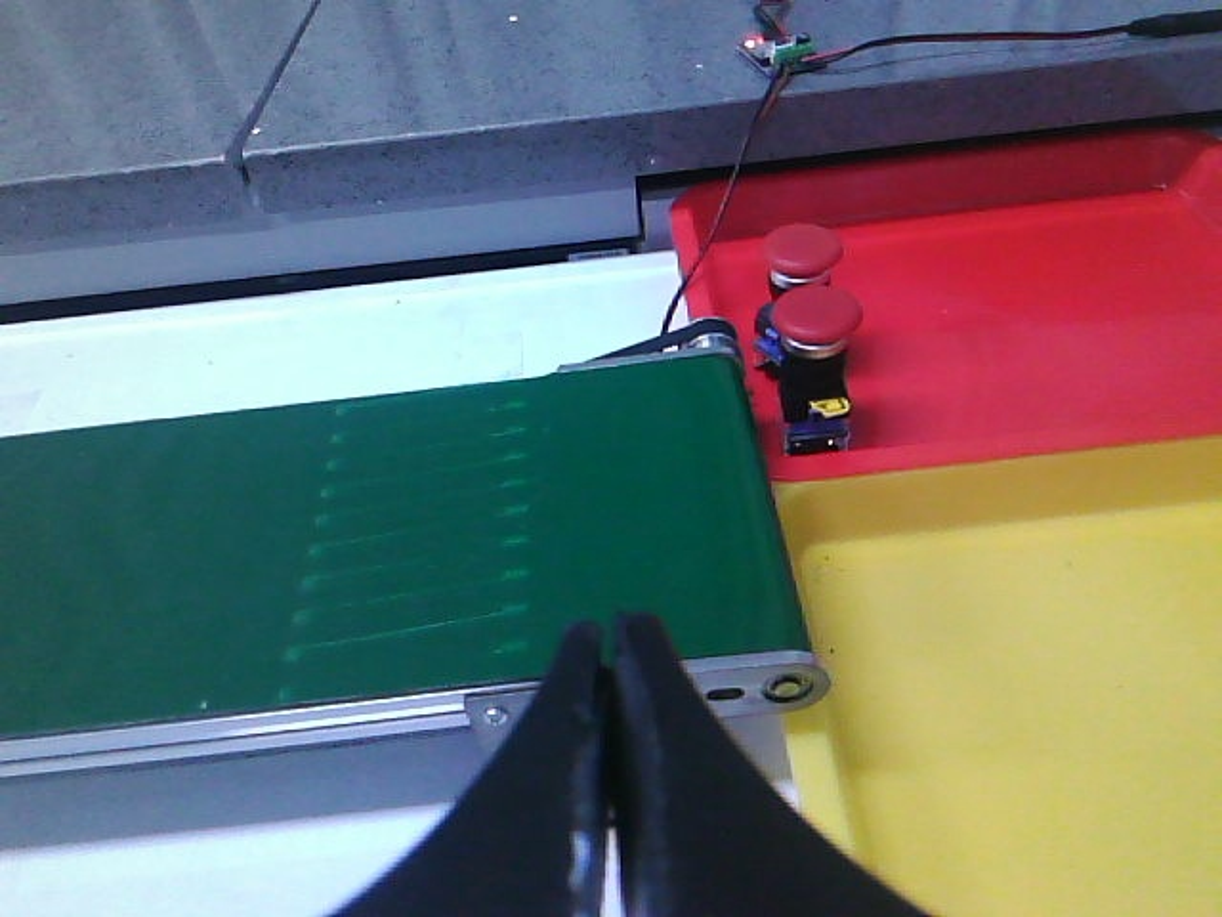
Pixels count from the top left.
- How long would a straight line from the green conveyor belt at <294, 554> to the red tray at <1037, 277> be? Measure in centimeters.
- Around 42.0 centimeters, point to point.
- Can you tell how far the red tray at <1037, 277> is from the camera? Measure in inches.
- 20.8 inches or so.
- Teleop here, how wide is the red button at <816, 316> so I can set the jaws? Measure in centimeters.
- Probably around 3.7 centimeters.
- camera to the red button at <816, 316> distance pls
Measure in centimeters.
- 40.0 centimeters, roughly.
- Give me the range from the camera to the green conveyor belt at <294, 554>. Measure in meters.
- It's 0.342 meters away.
